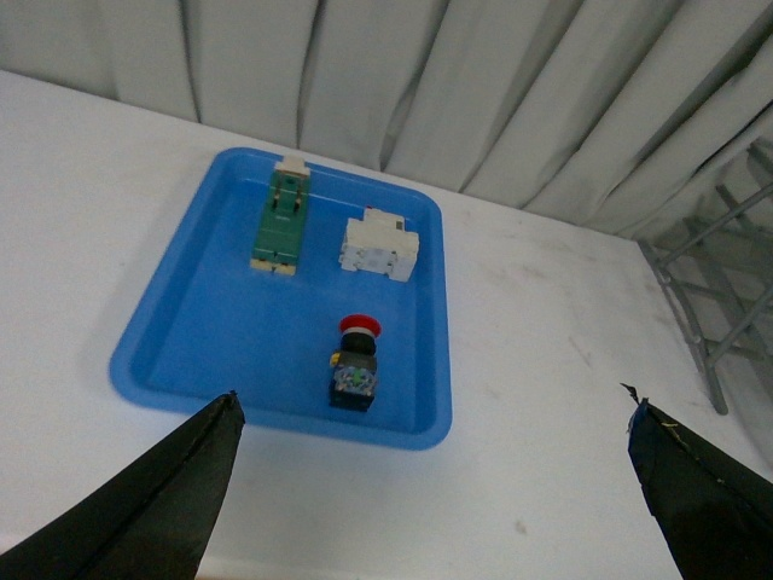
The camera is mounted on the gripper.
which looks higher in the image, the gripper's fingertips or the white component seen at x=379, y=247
The white component seen at x=379, y=247.
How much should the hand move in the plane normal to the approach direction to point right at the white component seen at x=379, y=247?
0.6 inches to the left / 5.2 inches down.
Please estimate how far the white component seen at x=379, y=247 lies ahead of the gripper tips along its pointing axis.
14.8 inches.
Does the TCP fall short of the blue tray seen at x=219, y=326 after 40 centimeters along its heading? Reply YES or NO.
NO.
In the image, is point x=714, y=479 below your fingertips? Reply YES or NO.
YES.
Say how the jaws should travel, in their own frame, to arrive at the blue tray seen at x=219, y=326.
6.1 inches to the left / 6.5 inches down / 10.9 inches forward.
